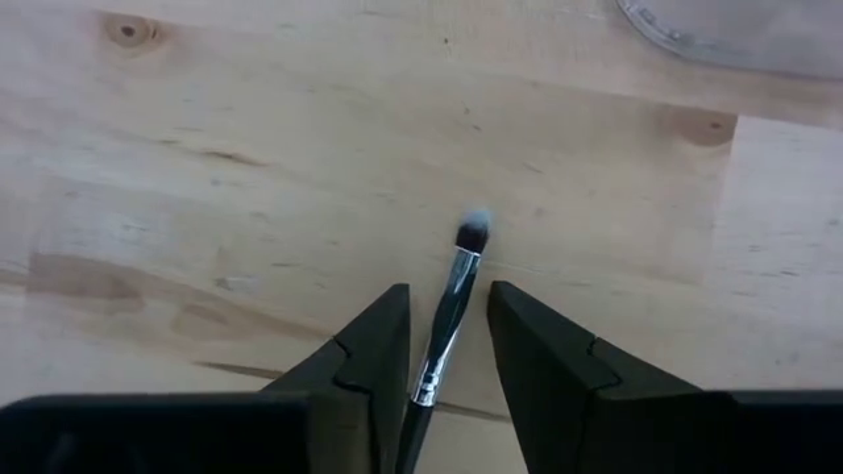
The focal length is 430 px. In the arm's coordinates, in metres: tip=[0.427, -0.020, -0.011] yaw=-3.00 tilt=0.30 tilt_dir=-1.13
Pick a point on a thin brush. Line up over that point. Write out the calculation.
Thin brush: pixel (472, 235)
Where the gripper would land: (461, 306)
Offset right in the picture ≈ 0.003 m
Offset up in the picture ≈ 0.018 m
Picture right, in the arm's axes = (cos(yaw), sin(yaw)) = (cos(-3.00), sin(-3.00)) = (-0.990, -0.141)
Picture up, in the arm's axes = (-sin(yaw), cos(yaw)) = (0.141, -0.990)
Move = offset right × picture right + offset up × picture up = 0.003 × (-0.990, -0.141) + 0.018 × (0.141, -0.990) = (0.000, -0.018) m
Target = tip + move = (0.427, -0.020) + (0.000, -0.018) = (0.427, -0.038) m
Distance to move = √(0.000² + (-0.018)²) = 0.018 m
Lined up before moving (within 0.02 m)? 0.018 < 0.02, so yes
